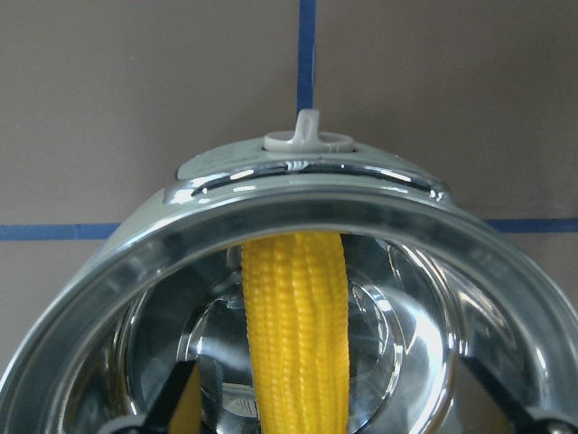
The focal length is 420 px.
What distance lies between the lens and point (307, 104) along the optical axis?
259mm

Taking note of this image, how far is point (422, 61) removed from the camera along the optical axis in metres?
0.260

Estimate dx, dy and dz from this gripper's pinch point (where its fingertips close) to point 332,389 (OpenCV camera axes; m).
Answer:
(0.007, 0.024, 0.038)

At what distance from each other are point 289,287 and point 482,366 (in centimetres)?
8.3

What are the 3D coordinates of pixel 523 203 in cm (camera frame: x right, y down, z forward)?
(15.8, -0.9, 28.7)

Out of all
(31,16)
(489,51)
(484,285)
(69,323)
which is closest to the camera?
(69,323)

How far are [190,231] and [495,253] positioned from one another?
0.358 feet

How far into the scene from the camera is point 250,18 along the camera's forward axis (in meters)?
0.246

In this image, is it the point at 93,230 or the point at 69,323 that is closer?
the point at 69,323

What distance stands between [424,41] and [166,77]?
0.158m

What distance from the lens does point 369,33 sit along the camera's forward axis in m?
0.254

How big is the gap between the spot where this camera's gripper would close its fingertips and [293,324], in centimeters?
3.2

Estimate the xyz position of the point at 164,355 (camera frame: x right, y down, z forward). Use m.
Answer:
(-0.070, 0.077, 0.230)

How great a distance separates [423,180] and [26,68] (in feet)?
0.756

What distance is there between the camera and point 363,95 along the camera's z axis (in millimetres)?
261

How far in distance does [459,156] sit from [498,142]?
2.8 cm

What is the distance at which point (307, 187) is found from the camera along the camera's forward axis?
13.9cm

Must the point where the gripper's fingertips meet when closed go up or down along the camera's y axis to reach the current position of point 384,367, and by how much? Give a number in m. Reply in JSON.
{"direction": "down", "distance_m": 0.034}

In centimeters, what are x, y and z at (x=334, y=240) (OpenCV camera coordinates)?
(1.9, 1.1, 18.8)

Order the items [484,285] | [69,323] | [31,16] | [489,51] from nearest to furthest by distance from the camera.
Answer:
[69,323] < [484,285] < [31,16] < [489,51]

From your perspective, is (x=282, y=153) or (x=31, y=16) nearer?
(x=282, y=153)

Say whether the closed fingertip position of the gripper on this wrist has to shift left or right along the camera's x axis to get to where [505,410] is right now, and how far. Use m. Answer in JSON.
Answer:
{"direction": "right", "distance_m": 0.045}

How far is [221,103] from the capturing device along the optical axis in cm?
25.5

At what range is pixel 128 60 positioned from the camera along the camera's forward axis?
0.245 meters

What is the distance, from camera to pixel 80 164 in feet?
0.835

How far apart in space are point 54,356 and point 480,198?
10.20 inches

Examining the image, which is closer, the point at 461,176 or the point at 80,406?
the point at 80,406
